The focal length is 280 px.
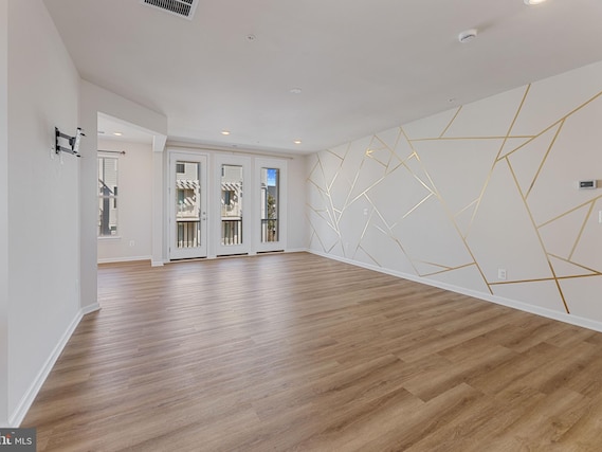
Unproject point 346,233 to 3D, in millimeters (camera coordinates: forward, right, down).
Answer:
(6662, 1081, 176)

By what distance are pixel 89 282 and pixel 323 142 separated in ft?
16.9

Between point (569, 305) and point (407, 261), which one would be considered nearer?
point (569, 305)

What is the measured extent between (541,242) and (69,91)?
5373mm

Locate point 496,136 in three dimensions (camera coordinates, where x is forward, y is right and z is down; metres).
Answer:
(3.74, 2.61, -1.20)

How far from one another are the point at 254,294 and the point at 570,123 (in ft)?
14.3

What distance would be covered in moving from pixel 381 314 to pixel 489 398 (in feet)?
5.00

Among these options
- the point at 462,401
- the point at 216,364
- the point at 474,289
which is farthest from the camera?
the point at 474,289

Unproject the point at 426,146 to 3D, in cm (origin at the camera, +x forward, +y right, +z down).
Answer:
(463, 208, -131)

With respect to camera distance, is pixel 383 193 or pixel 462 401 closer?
pixel 462 401

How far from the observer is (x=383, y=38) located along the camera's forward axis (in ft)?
8.11

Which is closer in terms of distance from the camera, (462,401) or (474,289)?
(462,401)

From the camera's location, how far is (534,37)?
245 cm

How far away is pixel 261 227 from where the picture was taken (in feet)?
25.4

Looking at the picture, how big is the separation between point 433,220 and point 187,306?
3.90 m

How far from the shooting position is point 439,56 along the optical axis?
276 cm

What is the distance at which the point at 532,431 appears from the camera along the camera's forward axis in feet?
5.16

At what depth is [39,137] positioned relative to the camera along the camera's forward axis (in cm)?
198

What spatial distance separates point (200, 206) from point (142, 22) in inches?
194

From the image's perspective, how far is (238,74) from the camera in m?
3.16

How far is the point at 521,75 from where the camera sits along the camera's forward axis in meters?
3.16

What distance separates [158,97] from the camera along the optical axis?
384 centimetres

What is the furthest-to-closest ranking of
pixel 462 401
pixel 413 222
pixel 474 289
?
pixel 413 222, pixel 474 289, pixel 462 401
